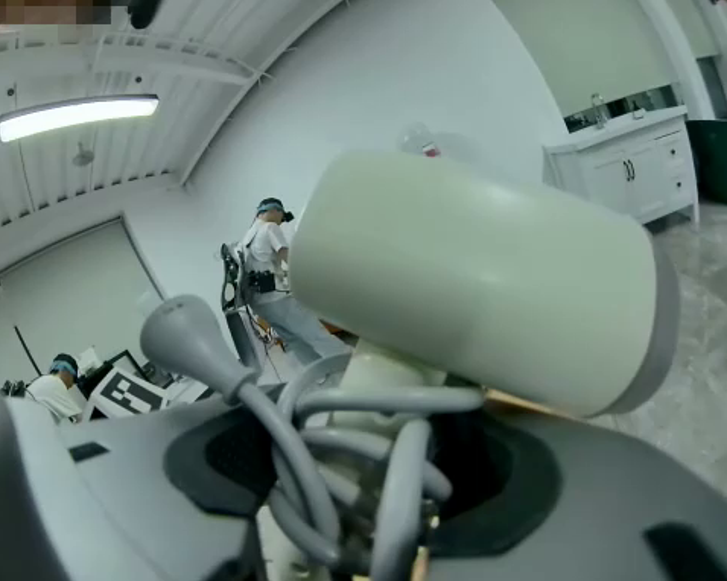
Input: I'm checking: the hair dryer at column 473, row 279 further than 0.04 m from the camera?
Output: Yes
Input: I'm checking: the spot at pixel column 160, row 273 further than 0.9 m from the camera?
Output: Yes
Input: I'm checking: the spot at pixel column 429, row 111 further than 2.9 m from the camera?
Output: No
